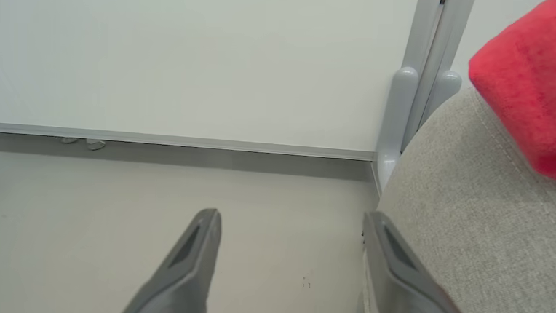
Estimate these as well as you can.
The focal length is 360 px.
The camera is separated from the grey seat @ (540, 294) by 13.9 centimetres.
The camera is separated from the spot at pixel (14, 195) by 63.0 centimetres.
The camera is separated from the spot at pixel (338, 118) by 62.5 centimetres.
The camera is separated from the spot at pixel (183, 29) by 56.4 centimetres.
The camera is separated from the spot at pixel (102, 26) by 56.9 centimetres.
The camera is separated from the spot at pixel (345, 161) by 76.0 centimetres.
